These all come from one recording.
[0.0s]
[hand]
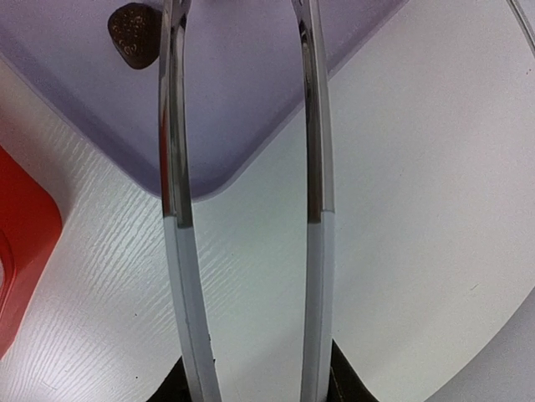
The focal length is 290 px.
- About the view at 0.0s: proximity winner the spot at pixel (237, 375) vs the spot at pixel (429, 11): the spot at pixel (429, 11)
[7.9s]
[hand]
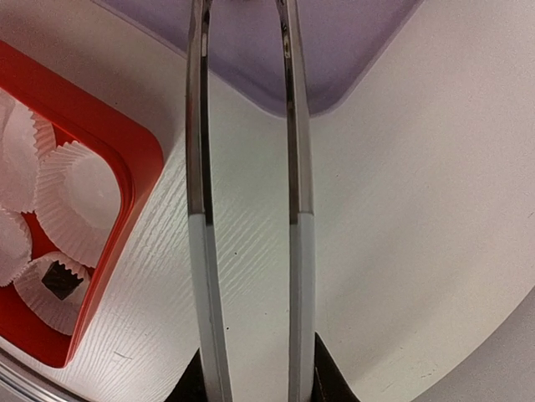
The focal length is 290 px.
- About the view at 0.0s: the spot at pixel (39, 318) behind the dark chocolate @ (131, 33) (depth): 55 mm
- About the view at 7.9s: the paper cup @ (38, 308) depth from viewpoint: 177 mm
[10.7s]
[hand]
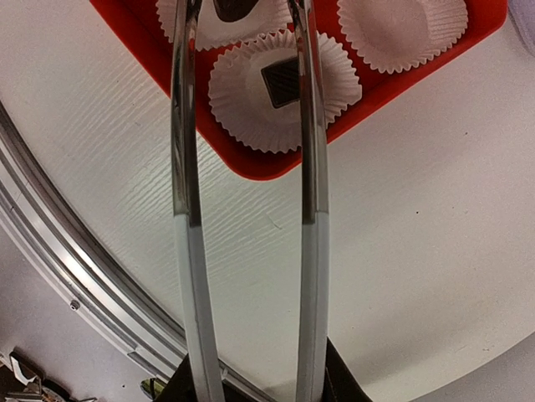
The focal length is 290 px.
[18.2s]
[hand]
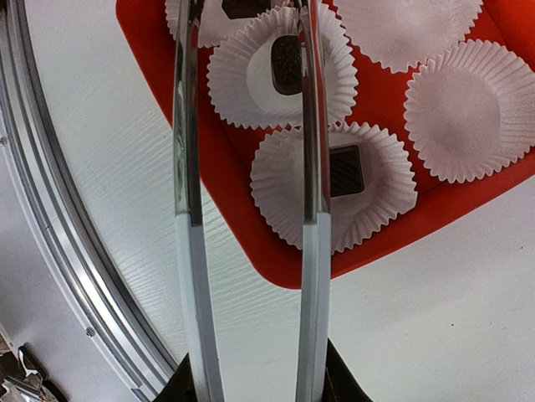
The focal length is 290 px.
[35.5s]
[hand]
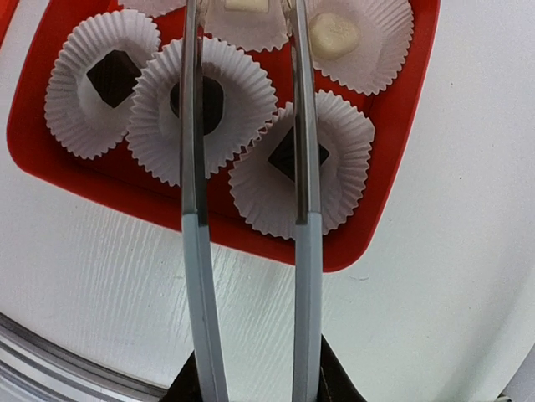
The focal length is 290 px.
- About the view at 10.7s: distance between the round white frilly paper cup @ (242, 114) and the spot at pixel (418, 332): 283 mm
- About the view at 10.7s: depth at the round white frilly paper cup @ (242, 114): 166 mm
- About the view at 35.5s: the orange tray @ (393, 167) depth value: 119 mm
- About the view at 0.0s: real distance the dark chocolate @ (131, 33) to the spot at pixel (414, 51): 165 mm
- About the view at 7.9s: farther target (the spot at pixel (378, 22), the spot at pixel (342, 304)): the spot at pixel (342, 304)
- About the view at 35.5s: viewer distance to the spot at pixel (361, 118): 144 mm
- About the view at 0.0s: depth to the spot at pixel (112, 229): 156 mm
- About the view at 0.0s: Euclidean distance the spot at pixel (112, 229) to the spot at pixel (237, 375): 151 mm
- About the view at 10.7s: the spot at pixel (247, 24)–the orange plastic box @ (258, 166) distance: 88 mm
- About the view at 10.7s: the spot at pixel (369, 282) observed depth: 232 mm
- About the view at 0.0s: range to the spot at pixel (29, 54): 115 mm
